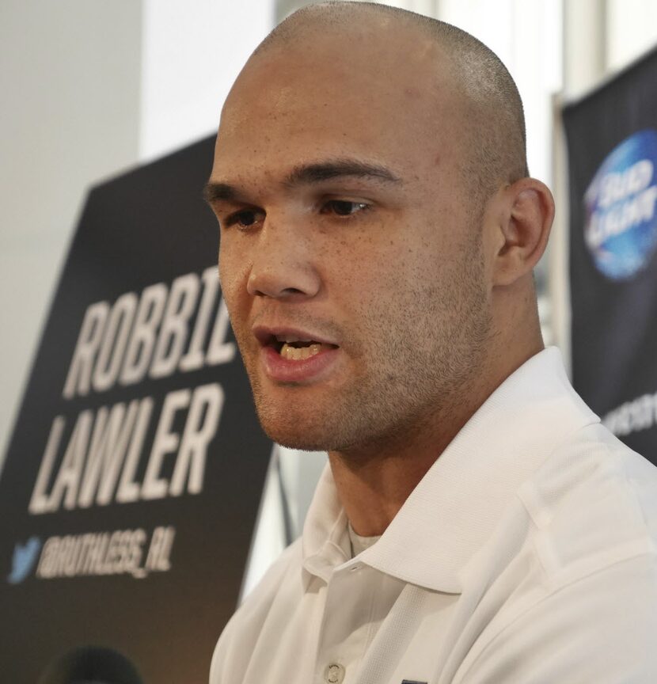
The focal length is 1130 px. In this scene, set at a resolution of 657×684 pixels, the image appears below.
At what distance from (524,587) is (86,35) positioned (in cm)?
428

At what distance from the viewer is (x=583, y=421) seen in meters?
1.27

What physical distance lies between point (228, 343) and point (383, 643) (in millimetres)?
1710

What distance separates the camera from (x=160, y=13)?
471 cm

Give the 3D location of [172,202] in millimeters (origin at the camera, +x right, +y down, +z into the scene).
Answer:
(-444, -399, 3234)

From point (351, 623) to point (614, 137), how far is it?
188 cm

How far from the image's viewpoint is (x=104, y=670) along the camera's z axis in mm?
2771

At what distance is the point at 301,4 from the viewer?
4.20m

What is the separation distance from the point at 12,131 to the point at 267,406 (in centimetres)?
389

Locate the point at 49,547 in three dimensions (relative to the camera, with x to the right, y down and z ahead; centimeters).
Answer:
(-78, 58, 318)

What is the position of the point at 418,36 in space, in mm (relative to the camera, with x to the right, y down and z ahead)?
(116, -393, 1457)

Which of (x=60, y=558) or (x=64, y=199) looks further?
(x=64, y=199)

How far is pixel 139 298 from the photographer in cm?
327

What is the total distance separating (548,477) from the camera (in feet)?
3.96

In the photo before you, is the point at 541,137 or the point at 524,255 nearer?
the point at 524,255

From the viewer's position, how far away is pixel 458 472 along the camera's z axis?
130cm

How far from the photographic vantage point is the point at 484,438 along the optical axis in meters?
1.32

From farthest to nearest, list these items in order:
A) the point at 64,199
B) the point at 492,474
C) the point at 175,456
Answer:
the point at 64,199 > the point at 175,456 > the point at 492,474

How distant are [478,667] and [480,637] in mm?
31

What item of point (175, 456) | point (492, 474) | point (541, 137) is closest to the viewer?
point (492, 474)

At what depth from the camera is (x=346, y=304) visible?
4.42ft

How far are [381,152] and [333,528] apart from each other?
0.50m

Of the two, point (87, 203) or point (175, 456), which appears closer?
point (175, 456)
